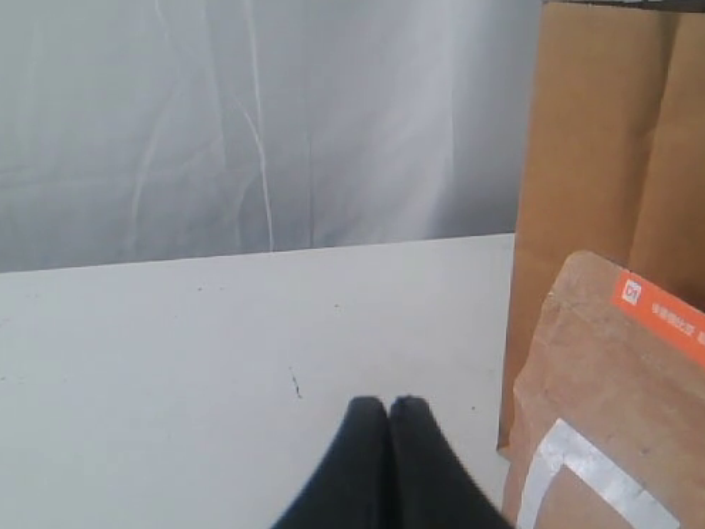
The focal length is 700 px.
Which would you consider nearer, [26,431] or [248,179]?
[26,431]

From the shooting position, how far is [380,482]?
0.09m

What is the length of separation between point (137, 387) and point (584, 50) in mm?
375

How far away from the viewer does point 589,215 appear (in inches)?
13.38

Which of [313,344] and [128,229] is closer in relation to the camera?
[313,344]

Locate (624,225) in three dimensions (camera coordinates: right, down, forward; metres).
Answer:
(0.128, -0.018, 0.326)

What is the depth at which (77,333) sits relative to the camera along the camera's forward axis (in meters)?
0.59

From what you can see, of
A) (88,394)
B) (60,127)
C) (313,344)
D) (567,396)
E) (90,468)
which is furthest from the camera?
(60,127)

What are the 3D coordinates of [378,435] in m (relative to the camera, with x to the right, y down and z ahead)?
(0.004, 0.024, 0.099)

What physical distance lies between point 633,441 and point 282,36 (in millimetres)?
599

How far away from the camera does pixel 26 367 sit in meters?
0.54

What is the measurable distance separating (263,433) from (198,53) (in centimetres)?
43.9

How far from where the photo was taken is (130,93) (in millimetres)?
740

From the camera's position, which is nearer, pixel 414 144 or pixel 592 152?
pixel 592 152

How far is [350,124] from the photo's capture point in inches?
31.24

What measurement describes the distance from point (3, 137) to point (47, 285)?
6.96 inches

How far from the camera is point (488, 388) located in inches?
19.96

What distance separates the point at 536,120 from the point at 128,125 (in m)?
0.53

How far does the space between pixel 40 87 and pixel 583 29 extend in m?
0.59

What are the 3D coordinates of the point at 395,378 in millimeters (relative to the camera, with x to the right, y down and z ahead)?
(32, 85, 520)

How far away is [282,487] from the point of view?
16.23 inches

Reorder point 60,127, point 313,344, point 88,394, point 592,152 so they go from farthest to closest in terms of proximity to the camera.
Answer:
point 60,127
point 313,344
point 88,394
point 592,152

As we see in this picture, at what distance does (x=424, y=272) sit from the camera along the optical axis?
0.71 m
